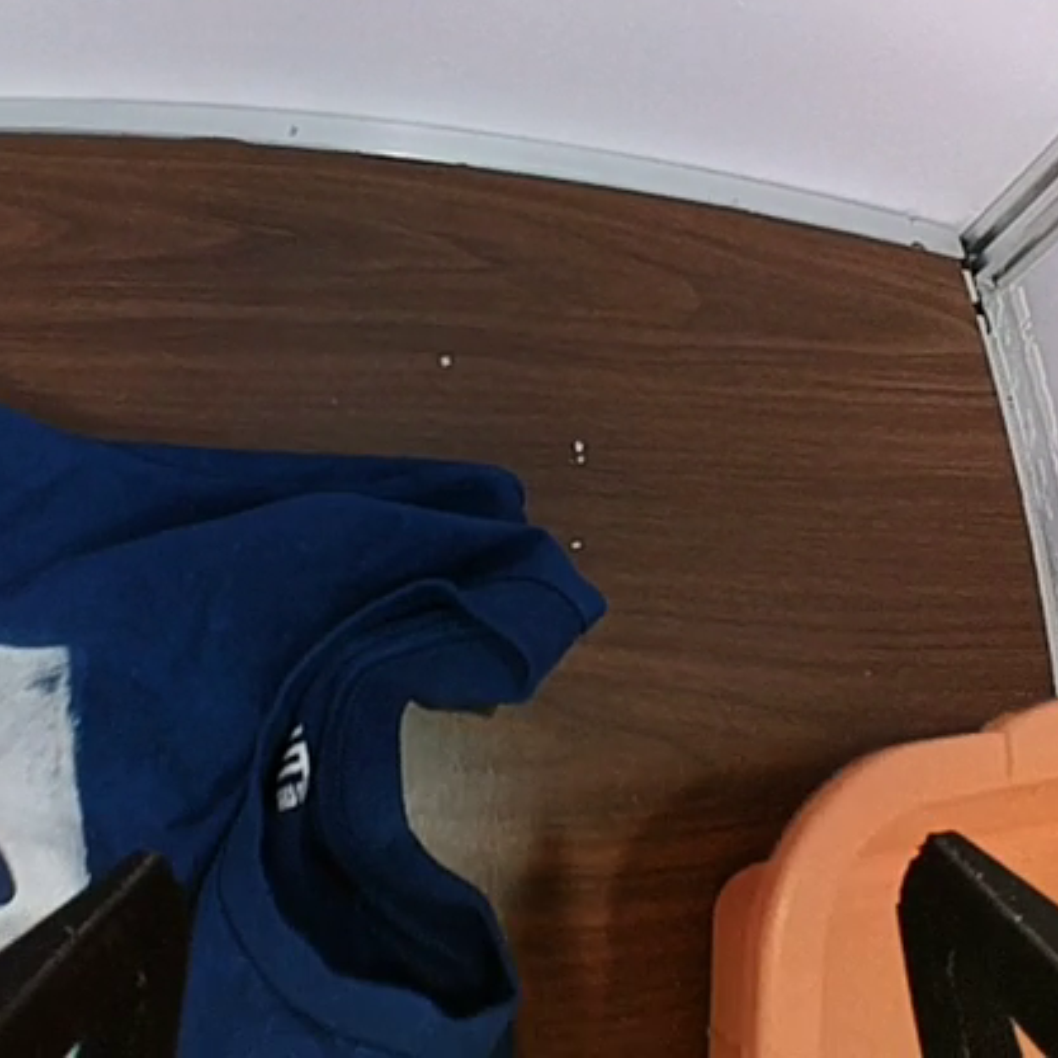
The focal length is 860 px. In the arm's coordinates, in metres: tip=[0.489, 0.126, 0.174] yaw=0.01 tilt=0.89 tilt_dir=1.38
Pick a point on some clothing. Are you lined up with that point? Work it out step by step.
Clothing: at (19, 650)
Where the gripper would land if lowered straight down: (420, 860)
Error right in the image ~ -0.128 m
Error up in the image ~ 0.053 m
Image right, in the arm's axes = (cos(yaw), sin(yaw)) = (cos(0.01), sin(0.01)) = (1.000, 0.010)
Image up, in the arm's axes = (-sin(yaw), cos(yaw)) = (-0.010, 1.000)
Move = error right * image right + error up * image up = -0.128 * (1.000, 0.010) + 0.053 * (-0.010, 1.000) = (-0.129, 0.052) m
New position = tip + move = (0.489, 0.126) + (-0.129, 0.052) = (0.360, 0.178) m
Length of the move = sqrt((-0.129)**2 + 0.052**2) = 0.139 m
Lined up (within 0.02 m)? 0.139 >= 0.02, so no
